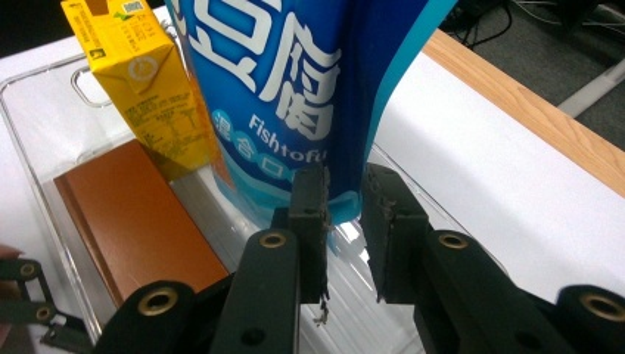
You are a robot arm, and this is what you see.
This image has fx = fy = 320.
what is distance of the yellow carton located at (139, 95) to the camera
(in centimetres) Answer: 17.1 cm
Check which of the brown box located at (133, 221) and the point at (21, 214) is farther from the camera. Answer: the point at (21, 214)
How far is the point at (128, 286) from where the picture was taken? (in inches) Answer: 5.8 in
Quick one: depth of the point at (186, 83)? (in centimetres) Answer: 18.3 cm
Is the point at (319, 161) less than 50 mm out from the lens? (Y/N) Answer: N
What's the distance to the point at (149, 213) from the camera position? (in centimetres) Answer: 16.8 cm
